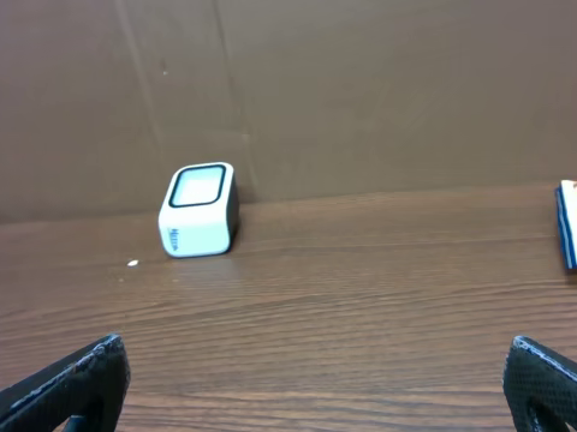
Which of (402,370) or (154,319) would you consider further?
(154,319)

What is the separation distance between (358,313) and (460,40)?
0.402 metres

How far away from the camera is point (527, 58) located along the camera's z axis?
51.1 cm

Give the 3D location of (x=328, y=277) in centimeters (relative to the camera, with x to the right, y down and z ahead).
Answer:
(4.6, 6.9, 43.5)

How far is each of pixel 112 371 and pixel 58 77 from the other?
66.8 centimetres

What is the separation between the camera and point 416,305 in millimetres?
370

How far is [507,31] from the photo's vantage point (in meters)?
0.502

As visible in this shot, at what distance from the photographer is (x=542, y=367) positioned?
7.6 centimetres

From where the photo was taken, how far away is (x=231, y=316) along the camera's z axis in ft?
1.317

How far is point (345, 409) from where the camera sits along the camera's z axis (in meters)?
0.283

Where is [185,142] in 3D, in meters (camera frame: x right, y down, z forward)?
(-0.165, -0.119, 0.640)

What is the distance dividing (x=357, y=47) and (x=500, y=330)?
1.341ft

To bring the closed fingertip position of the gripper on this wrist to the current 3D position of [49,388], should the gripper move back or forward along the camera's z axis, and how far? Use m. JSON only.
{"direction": "back", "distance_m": 0.023}

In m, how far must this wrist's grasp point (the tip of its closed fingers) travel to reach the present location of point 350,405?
0.221

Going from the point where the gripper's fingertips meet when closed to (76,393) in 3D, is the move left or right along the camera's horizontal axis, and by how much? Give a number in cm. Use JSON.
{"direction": "left", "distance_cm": 4.8}

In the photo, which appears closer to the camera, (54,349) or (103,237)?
(54,349)

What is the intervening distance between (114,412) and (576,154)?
0.676 meters

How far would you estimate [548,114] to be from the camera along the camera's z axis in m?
0.537

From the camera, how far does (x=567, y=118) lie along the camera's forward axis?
0.536 meters

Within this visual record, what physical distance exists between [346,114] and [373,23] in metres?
0.129

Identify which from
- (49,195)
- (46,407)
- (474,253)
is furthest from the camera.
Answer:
(49,195)

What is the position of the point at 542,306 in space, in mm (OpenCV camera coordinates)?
(232, 83, 339)

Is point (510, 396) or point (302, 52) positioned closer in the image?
point (510, 396)

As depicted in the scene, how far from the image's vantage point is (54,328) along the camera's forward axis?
43.2 cm

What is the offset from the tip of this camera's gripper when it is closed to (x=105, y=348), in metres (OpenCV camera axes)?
(-0.047, -0.005, -0.006)

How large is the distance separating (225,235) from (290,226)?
10.0cm

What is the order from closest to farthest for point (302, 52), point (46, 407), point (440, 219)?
1. point (46, 407)
2. point (440, 219)
3. point (302, 52)
